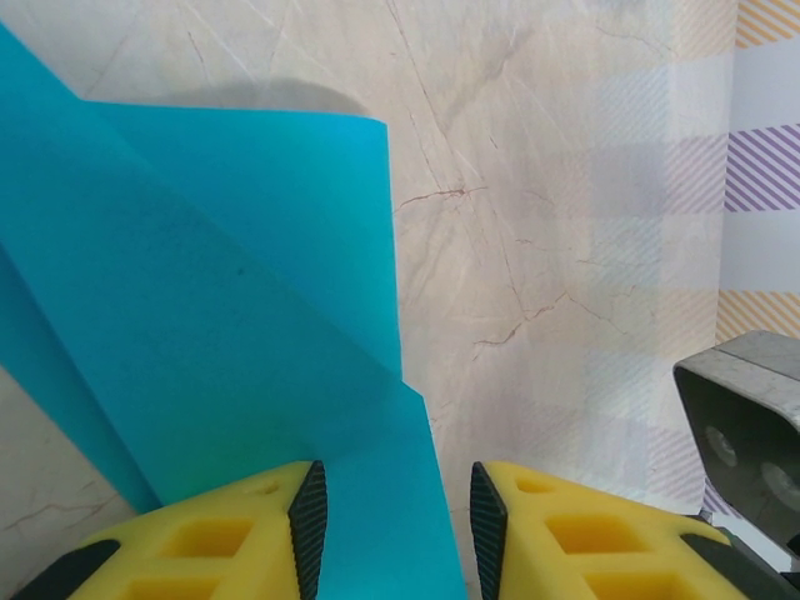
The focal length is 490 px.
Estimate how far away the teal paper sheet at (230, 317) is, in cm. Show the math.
Actual size ≈ 5.4 cm
Opposite edges: (138, 468), (312, 186)
Apparent size = √((312 - 138)² + (468 - 186)²) = 331 px
Distance from the camera = focal length × actual size / apparent size = 490 × 5.4 / 331 = 8.0 cm
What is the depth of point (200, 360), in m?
0.077
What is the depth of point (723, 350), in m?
0.118
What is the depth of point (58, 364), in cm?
6.5
